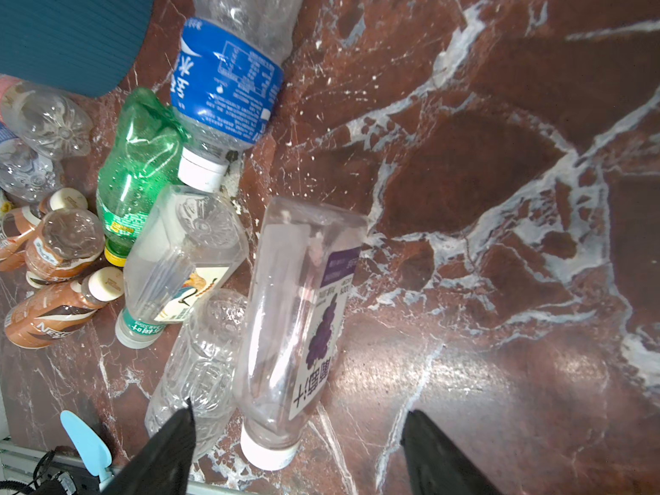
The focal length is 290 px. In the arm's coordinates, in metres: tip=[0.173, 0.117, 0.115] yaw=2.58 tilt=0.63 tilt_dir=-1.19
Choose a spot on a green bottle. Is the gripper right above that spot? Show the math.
Green bottle: pixel (142, 162)
Spot straight below the gripper: (377, 322)
Error right in the picture ~ -0.153 m
Error up in the picture ~ 0.101 m
Picture right, in the arm's axes = (cos(yaw), sin(yaw)) = (cos(2.58), sin(2.58)) = (-0.846, 0.533)
Picture up, in the arm's axes = (-sin(yaw), cos(yaw)) = (-0.533, -0.846)
Move = error right * picture right + error up * picture up = -0.153 * (-0.846, 0.533) + 0.101 * (-0.533, -0.846) = (0.076, -0.167) m
New position = tip + move = (0.173, 0.117) + (0.076, -0.167) = (0.249, -0.050) m
Length of the move = sqrt(0.076**2 + (-0.167)**2) = 0.183 m
Lined up (within 0.02 m)? 0.183 >= 0.02, so no
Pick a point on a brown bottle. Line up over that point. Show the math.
Brown bottle: pixel (62, 306)
Spot straight below the gripper: (377, 322)
Error right in the picture ~ -0.320 m
Error up in the picture ~ -0.021 m, ignoring height (the point only appears above the landing spot because of the viewpoint)
Picture right, in the arm's axes = (cos(yaw), sin(yaw)) = (cos(2.58), sin(2.58)) = (-0.846, 0.533)
Picture up, in the arm's axes = (-sin(yaw), cos(yaw)) = (-0.533, -0.846)
Move = error right * picture right + error up * picture up = -0.320 * (-0.846, 0.533) + (-0.021) * (-0.533, -0.846) = (0.282, -0.153) m
New position = tip + move = (0.173, 0.117) + (0.282, -0.153) = (0.455, -0.036) m
Length of the move = sqrt(0.282**2 + (-0.153)**2) = 0.321 m
Lined up already (within 0.02 m)? 0.321 >= 0.02, so no
